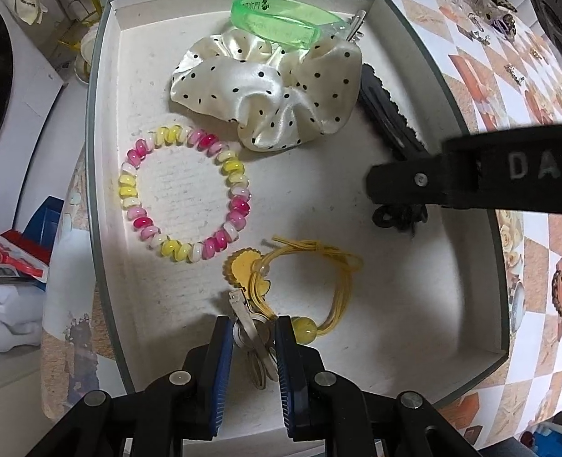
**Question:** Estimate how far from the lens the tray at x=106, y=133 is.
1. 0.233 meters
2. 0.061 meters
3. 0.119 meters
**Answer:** 3. 0.119 meters

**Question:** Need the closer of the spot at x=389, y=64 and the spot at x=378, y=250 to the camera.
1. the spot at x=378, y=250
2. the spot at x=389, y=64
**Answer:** 1. the spot at x=378, y=250

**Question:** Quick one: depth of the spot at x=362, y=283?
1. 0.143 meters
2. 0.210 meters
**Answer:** 1. 0.143 meters

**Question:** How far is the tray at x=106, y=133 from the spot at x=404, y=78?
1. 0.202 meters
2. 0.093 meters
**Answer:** 1. 0.202 meters

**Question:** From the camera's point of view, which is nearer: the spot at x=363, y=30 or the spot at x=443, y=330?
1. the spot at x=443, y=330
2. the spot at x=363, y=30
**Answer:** 1. the spot at x=443, y=330

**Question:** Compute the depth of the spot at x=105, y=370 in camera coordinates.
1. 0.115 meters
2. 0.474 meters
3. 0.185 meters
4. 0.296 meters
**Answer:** 1. 0.115 meters

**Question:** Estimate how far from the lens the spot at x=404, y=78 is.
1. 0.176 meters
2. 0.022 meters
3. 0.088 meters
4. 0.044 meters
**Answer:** 1. 0.176 meters

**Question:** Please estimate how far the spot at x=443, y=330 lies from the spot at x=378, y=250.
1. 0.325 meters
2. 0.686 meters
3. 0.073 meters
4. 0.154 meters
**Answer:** 3. 0.073 meters

